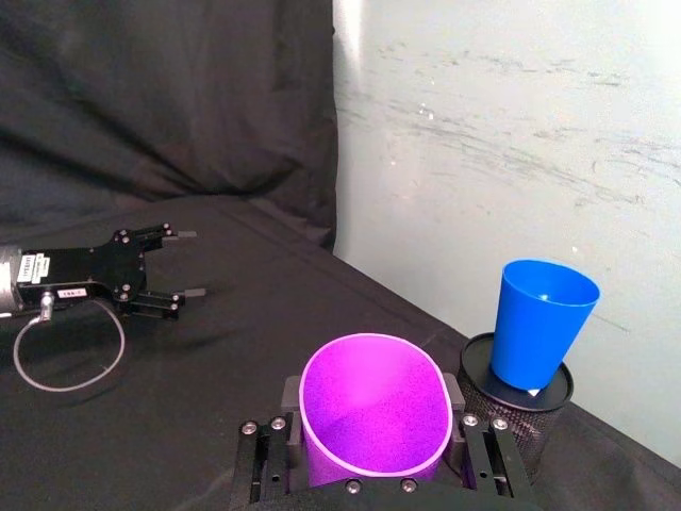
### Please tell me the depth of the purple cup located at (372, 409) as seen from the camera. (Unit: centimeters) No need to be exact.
Approximately 17 centimeters.

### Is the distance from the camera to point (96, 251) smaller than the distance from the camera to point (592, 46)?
Yes.

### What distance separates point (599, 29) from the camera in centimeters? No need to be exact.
Approximately 54 centimeters.

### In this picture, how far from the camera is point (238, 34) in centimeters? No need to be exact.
Approximately 70 centimeters.

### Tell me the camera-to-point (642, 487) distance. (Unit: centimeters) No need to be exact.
Approximately 34 centimeters.

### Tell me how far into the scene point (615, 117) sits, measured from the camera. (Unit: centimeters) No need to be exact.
Approximately 55 centimeters.

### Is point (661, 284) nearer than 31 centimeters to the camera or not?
No.

